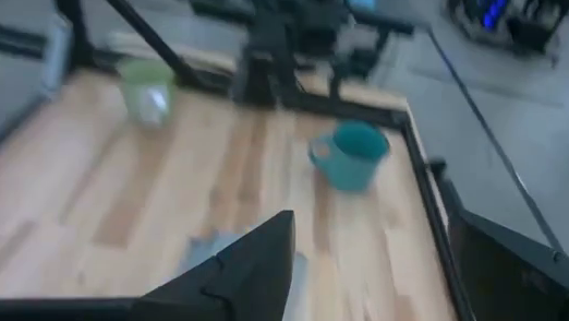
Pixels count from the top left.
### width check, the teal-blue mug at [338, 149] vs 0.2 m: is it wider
No

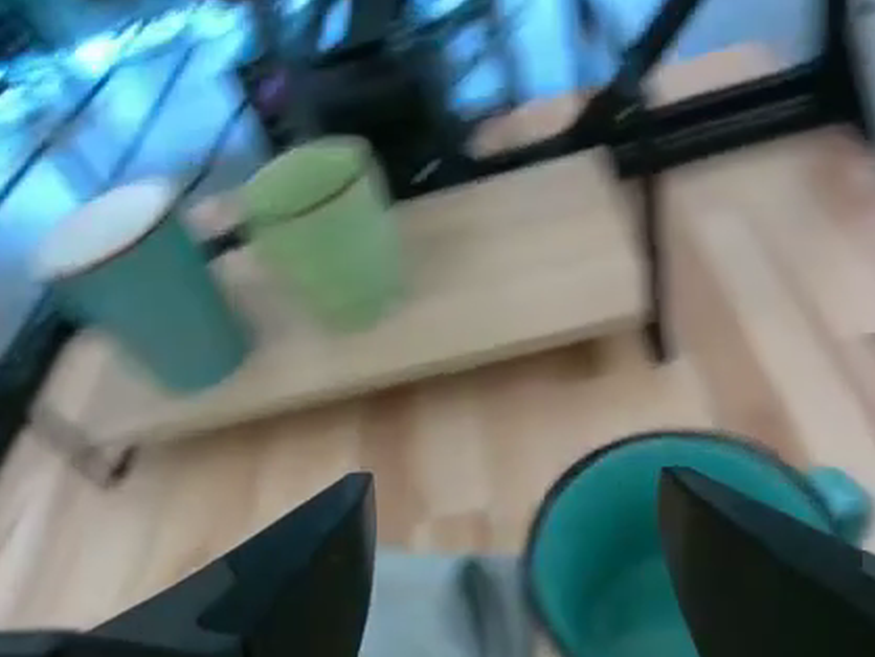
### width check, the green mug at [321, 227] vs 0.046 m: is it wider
Yes

